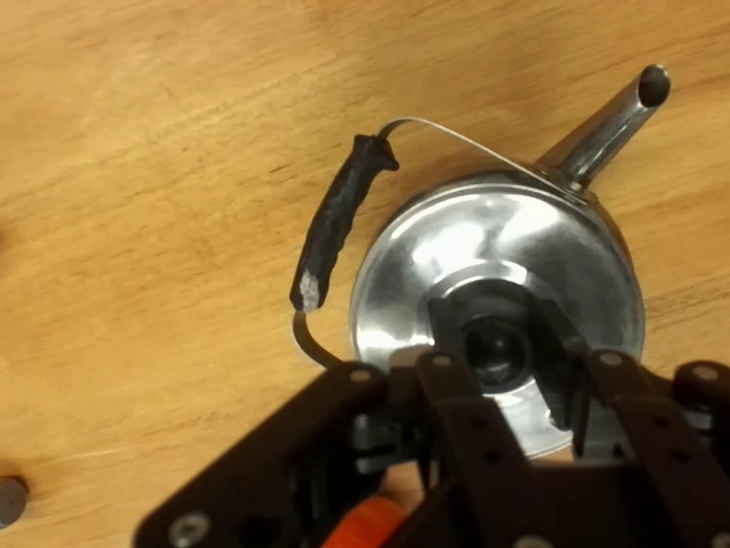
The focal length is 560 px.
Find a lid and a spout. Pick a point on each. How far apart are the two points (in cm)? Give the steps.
Lid: at (487, 229), depth ≈ 17.6 cm
Spout: at (579, 157), depth ≈ 18.2 cm
Offset across the image ≈ 3.9 cm
Depth offset = 18.2 - 17.6 = 0.6 cm
Straight-line distance = √(offset across the image² + depth offset²) = √(3.9² + 0.6²) = 3.9 cm
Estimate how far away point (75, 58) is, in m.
0.268
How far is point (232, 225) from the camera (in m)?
0.286
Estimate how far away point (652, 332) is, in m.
0.286
